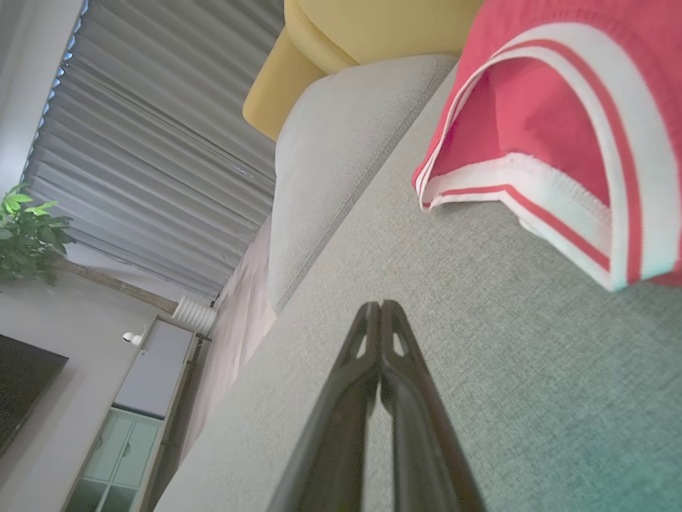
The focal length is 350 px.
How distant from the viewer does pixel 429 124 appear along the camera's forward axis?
0.340 meters

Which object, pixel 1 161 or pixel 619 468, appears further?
pixel 1 161

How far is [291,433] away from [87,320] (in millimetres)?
3336

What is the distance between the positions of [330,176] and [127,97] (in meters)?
3.350

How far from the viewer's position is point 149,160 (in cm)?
345.7

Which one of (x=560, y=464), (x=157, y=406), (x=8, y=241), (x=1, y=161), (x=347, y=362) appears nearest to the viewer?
(x=347, y=362)

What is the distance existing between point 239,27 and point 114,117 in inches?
52.24

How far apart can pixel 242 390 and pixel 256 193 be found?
3467 millimetres

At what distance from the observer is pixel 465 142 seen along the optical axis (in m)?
0.199

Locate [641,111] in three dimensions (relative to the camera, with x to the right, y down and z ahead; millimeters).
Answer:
(94, -46, 102)

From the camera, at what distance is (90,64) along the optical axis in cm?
309.3

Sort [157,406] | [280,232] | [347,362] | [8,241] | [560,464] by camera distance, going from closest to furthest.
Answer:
1. [347,362]
2. [560,464]
3. [280,232]
4. [157,406]
5. [8,241]

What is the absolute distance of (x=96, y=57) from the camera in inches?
121.16

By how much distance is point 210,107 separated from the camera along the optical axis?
333.3 cm

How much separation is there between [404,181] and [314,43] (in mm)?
1593

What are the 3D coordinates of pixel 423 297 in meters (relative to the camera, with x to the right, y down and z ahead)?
(0.048, 0.024, 0.200)

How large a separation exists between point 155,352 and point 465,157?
2.970 m

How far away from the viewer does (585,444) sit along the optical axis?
0.335 ft

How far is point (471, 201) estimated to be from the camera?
206 mm

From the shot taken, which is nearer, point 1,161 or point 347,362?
point 347,362

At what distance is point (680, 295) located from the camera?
3.89 inches

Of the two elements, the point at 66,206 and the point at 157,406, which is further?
the point at 66,206

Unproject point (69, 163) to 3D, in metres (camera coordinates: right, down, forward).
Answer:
(-2.416, -0.815, 3.379)
